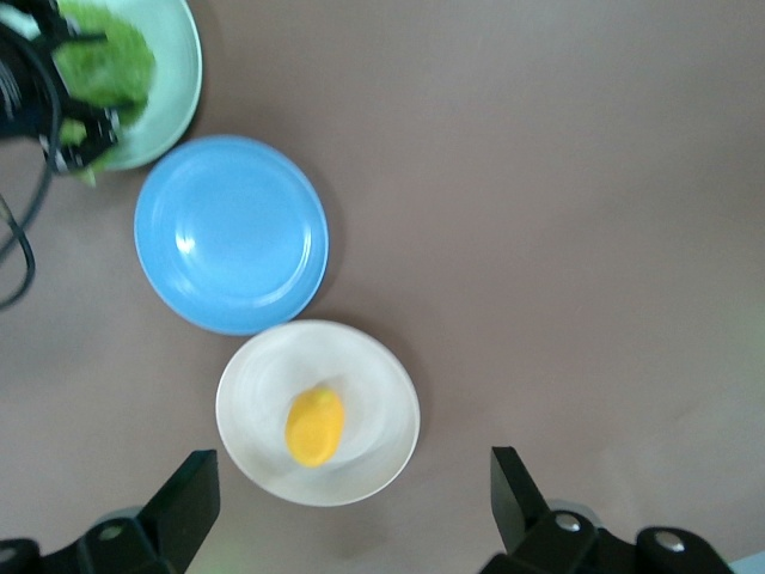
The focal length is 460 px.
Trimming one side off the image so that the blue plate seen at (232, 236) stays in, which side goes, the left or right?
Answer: right
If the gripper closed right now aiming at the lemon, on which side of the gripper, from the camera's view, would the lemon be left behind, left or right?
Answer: left
